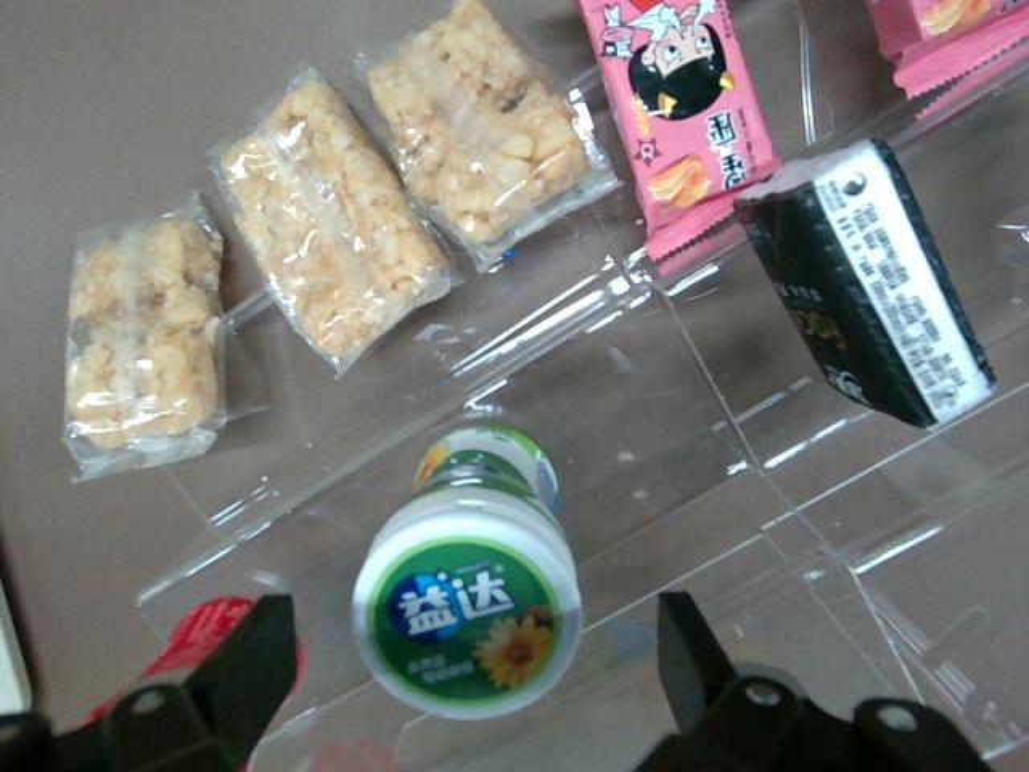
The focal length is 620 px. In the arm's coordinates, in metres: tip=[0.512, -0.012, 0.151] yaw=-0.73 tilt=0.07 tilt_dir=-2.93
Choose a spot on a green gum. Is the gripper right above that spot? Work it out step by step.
Green gum: pixel (468, 599)
Where the gripper would land: (482, 599)
Offset right in the image ≈ -0.002 m
Offset up in the image ≈ 0.005 m
Image right, in the arm's axes = (cos(yaw), sin(yaw)) = (cos(-0.73), sin(-0.73)) = (0.745, -0.667)
Image up, in the arm's axes = (-sin(yaw), cos(yaw)) = (0.667, 0.745)
Move = offset right × image right + offset up × image up = -0.002 × (0.745, -0.667) + 0.005 × (0.667, 0.745) = (0.002, 0.005) m
Goal = tip + move = (0.512, -0.012) + (0.002, 0.005) = (0.514, -0.007) m
Distance to move = √(0.002² + 0.005²) = 0.005 m
Lined up (within 0.02 m)? 0.005 < 0.02, so yes
